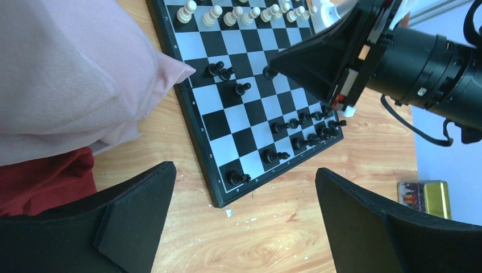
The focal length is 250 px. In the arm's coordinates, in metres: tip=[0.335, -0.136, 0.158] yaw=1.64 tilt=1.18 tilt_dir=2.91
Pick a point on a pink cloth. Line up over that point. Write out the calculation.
Pink cloth: pixel (87, 77)
Spot straight below the gripper: (165, 177)
Gap right in the image ≈ -0.086 m
Gap up in the image ≈ 0.033 m
Image right, in the arm's axes = (cos(yaw), sin(yaw)) = (cos(1.64), sin(1.64)) = (-0.069, 0.998)
Image up, in the arm's axes = (-sin(yaw), cos(yaw)) = (-0.998, -0.069)
Move = gap right × image right + gap up × image up = -0.086 × (-0.069, 0.998) + 0.033 × (-0.998, -0.069) = (-0.027, -0.088) m
Goal = tip + move = (0.335, -0.136) + (-0.027, -0.088) = (0.308, -0.224) m
Distance to move = √((-0.027)² + (-0.088)²) = 0.092 m
Lined up before the move (within 0.02 m)? 0.092 ≥ 0.02, so no
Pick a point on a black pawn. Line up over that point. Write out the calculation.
Black pawn: pixel (226, 72)
Spot straight below the gripper: (165, 177)
Gap right in the image ≈ 0.052 m
Gap up in the image ≈ 0.126 m
Image right, in the arm's axes = (cos(yaw), sin(yaw)) = (cos(1.64), sin(1.64)) = (-0.069, 0.998)
Image up, in the arm's axes = (-sin(yaw), cos(yaw)) = (-0.998, -0.069)
Move = gap right × image right + gap up × image up = 0.052 × (-0.069, 0.998) + 0.126 × (-0.998, -0.069) = (-0.129, 0.043) m
Goal = tip + move = (0.335, -0.136) + (-0.129, 0.043) = (0.206, -0.093) m
Distance to move = √((-0.129)² + 0.043²) = 0.136 m
Lined up before the move (within 0.02 m)? 0.136 ≥ 0.02, so no
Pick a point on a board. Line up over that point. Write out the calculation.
Board: pixel (229, 119)
Spot straight below the gripper: (165, 177)
Gap right in the image ≈ 0.067 m
Gap up in the image ≈ 0.074 m
Image right, in the arm's axes = (cos(yaw), sin(yaw)) = (cos(1.64), sin(1.64)) = (-0.069, 0.998)
Image up, in the arm's axes = (-sin(yaw), cos(yaw)) = (-0.998, -0.069)
Move = gap right × image right + gap up × image up = 0.067 × (-0.069, 0.998) + 0.074 × (-0.998, -0.069) = (-0.078, 0.062) m
Goal = tip + move = (0.335, -0.136) + (-0.078, 0.062) = (0.257, -0.074) m
Distance to move = √((-0.078)² + 0.062²) = 0.100 m
Lined up before the move (within 0.02 m)? 0.100 ≥ 0.02, so no
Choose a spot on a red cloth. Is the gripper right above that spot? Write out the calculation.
Red cloth: pixel (27, 189)
Spot straight below the gripper: (165, 177)
Gap right in the image ≈ -0.104 m
Gap up in the image ≈ -0.014 m
Image right, in the arm's axes = (cos(yaw), sin(yaw)) = (cos(1.64), sin(1.64)) = (-0.069, 0.998)
Image up, in the arm's axes = (-sin(yaw), cos(yaw)) = (-0.998, -0.069)
Move = gap right × image right + gap up × image up = -0.104 × (-0.069, 0.998) + (-0.014) × (-0.998, -0.069) = (0.021, -0.103) m
Goal = tip + move = (0.335, -0.136) + (0.021, -0.103) = (0.356, -0.239) m
Distance to move = √(0.021² + (-0.103)²) = 0.105 m
Lined up (within 0.02 m)? 0.105 ≥ 0.02, so no
